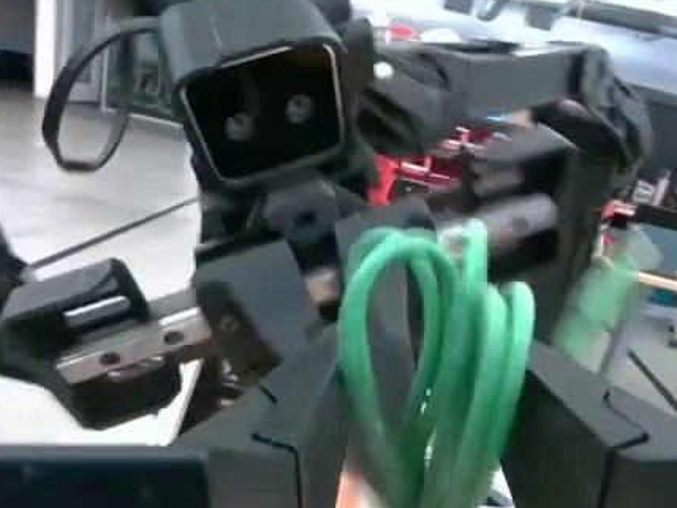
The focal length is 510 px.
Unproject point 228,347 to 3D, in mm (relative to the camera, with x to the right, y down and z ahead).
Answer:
(-32, 27, 150)

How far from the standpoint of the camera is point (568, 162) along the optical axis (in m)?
0.169

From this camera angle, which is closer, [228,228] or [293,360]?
[293,360]

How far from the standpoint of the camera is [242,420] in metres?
0.063

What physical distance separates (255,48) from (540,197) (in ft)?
0.349

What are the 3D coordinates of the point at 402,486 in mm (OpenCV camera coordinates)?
(11, 41, 90)

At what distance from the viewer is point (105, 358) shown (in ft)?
0.524

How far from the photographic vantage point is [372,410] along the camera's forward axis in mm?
88

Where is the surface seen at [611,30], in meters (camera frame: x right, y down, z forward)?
(2.300, -1.880, 4.111)

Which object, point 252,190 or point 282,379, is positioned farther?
point 252,190

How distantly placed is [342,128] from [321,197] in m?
0.022

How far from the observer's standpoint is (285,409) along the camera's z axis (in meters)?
0.067

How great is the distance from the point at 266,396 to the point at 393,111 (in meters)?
0.202

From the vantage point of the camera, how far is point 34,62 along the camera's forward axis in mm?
5079

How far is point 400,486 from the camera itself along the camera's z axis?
0.295 ft

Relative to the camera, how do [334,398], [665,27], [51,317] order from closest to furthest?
[334,398] → [51,317] → [665,27]

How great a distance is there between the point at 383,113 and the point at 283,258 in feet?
0.405

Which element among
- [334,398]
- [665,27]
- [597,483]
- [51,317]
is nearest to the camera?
[597,483]

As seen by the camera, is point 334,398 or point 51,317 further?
point 51,317

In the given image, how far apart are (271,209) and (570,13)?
16.025ft

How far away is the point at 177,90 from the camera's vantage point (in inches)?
5.36

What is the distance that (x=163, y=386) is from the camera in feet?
0.571
